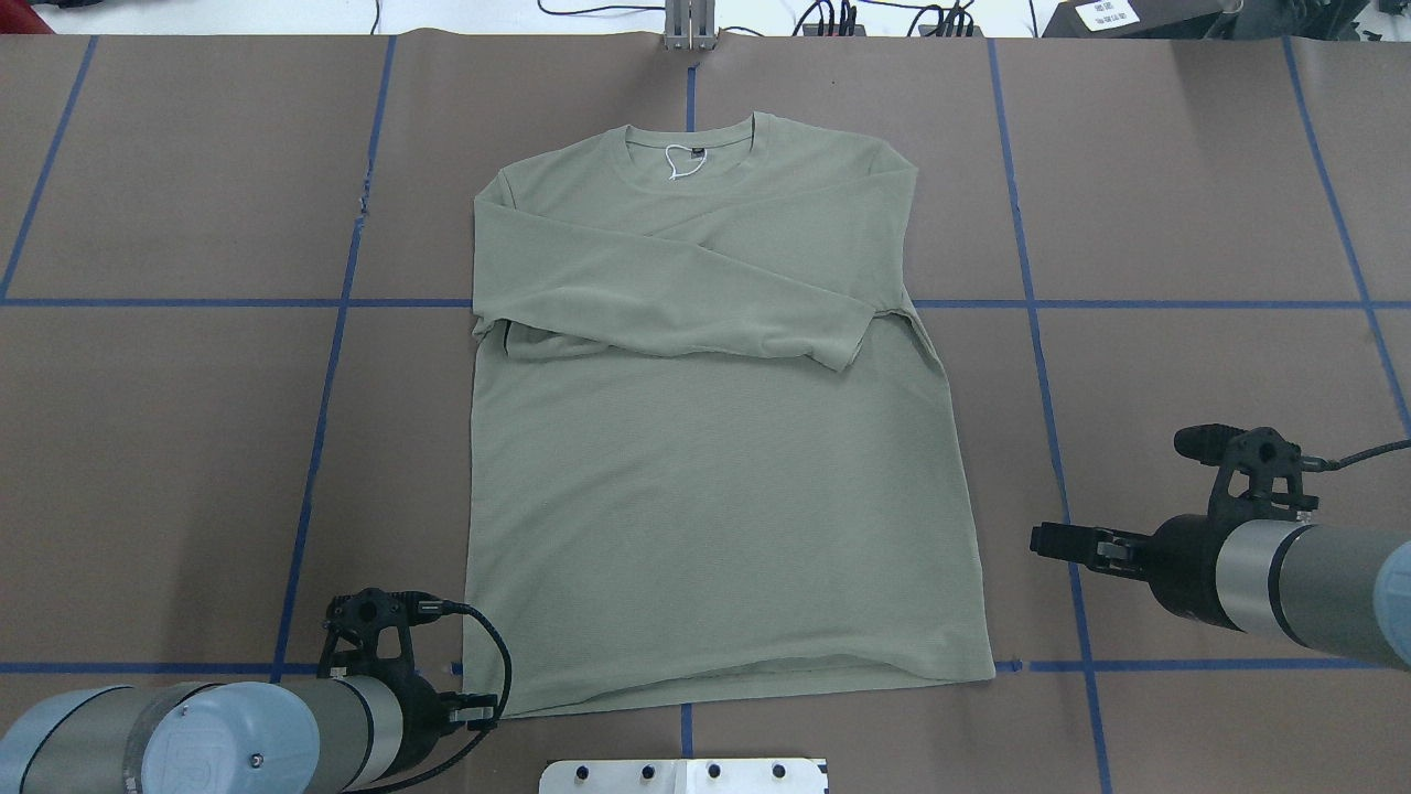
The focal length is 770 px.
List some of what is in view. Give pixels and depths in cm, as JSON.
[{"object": "aluminium frame post", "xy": [689, 23], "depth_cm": 99.0}, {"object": "black power adapter", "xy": [1070, 18], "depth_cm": 111.4}]
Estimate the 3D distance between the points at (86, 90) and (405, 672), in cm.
93.6
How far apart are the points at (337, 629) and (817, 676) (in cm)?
43.5
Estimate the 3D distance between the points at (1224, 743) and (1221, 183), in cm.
66.5
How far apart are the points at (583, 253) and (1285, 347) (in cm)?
82.5
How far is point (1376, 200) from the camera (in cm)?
96.4
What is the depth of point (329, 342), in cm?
87.5
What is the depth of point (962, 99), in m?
1.01
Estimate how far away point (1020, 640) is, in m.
0.77
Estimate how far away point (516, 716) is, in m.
0.74
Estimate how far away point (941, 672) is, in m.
0.75
